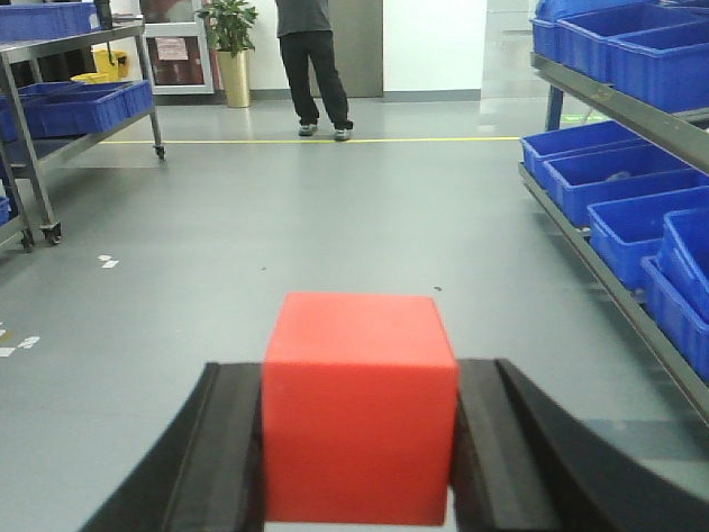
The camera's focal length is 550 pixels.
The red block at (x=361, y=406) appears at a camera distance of 0.10 m.
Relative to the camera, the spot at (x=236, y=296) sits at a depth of 2.05 m.
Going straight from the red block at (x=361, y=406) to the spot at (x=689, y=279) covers 1.49 m.
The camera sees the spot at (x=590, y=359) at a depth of 1.65 m.
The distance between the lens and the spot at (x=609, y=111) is 1.76 m.
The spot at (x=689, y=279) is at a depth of 1.35 m.
